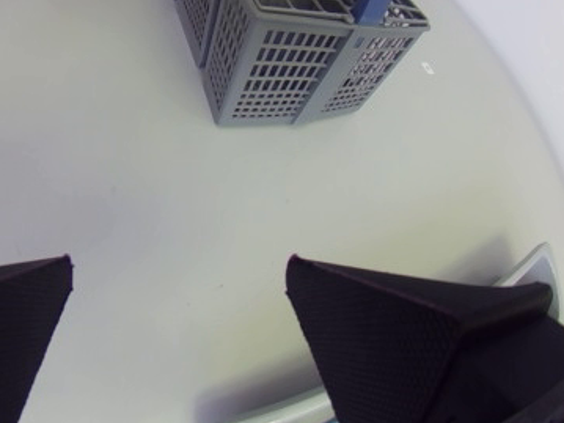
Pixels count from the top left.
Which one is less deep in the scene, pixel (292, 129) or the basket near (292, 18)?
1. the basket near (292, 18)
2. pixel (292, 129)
1. the basket near (292, 18)
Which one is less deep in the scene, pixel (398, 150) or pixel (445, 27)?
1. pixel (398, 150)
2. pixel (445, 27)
1. pixel (398, 150)
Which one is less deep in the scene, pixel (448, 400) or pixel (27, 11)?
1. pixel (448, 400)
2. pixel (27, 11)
1. pixel (448, 400)
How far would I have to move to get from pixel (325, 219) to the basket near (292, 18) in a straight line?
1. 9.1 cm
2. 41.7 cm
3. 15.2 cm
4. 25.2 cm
3. 15.2 cm
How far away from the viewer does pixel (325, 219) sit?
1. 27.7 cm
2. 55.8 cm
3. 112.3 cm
1. 27.7 cm
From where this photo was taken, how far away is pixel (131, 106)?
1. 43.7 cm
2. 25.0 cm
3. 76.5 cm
2. 25.0 cm
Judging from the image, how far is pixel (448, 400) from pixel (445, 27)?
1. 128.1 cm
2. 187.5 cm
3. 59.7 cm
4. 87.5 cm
3. 59.7 cm
